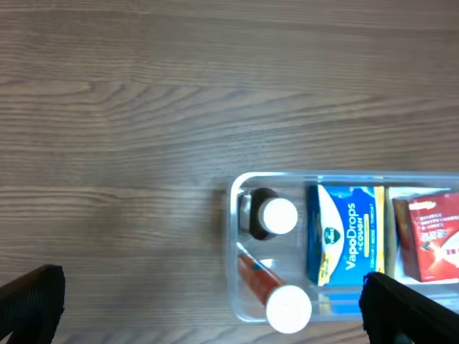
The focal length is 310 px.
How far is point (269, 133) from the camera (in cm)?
38.3
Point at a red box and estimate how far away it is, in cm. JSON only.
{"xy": [441, 239], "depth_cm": 31.9}
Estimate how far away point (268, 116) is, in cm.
38.5
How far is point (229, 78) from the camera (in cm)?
38.2
